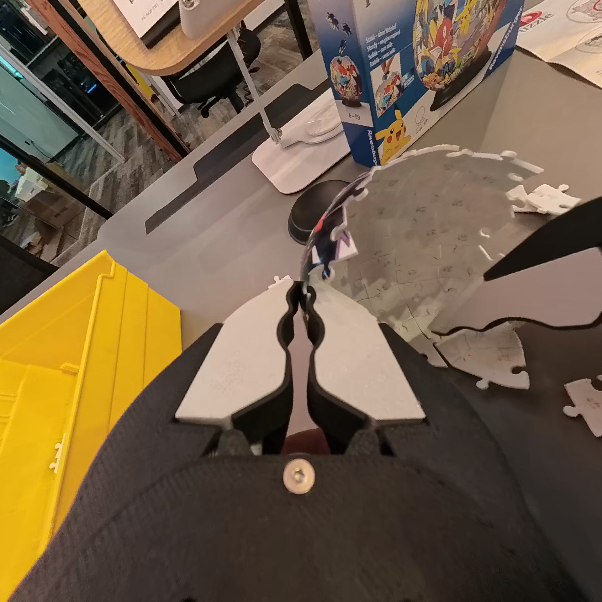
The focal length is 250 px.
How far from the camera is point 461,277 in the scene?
167 mm

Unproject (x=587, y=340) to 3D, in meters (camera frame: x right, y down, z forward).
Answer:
(0.165, 0.023, 0.145)

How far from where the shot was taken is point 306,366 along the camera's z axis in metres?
0.213

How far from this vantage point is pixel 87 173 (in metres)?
3.792

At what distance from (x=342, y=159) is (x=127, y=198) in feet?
10.055

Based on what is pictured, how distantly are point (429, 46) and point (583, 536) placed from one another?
13.55 inches

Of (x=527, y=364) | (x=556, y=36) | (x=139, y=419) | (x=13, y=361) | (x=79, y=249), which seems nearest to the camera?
(x=139, y=419)

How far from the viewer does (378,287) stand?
0.183 metres

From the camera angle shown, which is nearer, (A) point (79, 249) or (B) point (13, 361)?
(B) point (13, 361)

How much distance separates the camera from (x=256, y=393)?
69 mm

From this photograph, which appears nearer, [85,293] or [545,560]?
[545,560]

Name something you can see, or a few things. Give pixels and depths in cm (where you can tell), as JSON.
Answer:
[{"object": "black round stand", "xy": [312, 211], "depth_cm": 27.7}, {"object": "yellow bin", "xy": [75, 374]}, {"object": "half-built puzzle ball shell", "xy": [430, 234], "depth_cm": 15.9}, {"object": "puzzle box", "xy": [407, 75], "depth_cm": 22.3}]

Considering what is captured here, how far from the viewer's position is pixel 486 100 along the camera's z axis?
26.0cm

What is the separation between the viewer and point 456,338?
168 millimetres

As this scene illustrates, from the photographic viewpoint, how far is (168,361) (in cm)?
25.4

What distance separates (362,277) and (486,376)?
3.69 inches

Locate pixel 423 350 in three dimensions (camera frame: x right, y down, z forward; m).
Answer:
(0.085, 0.034, 0.176)

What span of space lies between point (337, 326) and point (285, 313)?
0.069 ft
